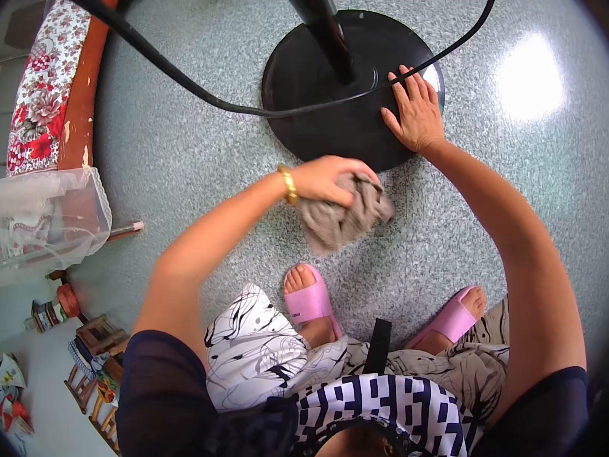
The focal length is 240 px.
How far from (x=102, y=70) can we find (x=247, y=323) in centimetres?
155.4

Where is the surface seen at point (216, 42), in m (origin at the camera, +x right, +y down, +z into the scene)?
(-0.236, -0.518, 0.466)

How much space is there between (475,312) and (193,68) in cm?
95.7

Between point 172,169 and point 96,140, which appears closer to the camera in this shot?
point 172,169

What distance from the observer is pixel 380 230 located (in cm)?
44.9

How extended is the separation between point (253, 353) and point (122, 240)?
93.9 cm

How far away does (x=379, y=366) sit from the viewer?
0.965ft

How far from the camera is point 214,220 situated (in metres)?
0.285

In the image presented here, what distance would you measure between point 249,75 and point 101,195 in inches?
22.08

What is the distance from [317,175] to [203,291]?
55.6 centimetres

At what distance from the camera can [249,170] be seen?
1.684 ft

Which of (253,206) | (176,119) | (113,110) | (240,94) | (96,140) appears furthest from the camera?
(96,140)

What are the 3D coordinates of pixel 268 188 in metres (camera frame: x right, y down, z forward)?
(-0.047, -0.053, 0.303)

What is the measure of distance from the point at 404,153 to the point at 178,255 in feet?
1.460

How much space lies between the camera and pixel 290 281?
50.9cm

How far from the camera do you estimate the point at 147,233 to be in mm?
715

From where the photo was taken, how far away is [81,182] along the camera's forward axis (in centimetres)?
46.3

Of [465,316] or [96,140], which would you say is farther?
[96,140]

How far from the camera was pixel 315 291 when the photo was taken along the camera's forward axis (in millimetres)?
481

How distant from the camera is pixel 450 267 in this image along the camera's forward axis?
0.418 metres

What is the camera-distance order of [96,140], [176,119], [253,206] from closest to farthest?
[253,206], [176,119], [96,140]

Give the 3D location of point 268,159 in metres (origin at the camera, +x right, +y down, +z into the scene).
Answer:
(-0.077, -0.150, 0.493)

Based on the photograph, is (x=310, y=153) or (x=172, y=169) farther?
(x=172, y=169)
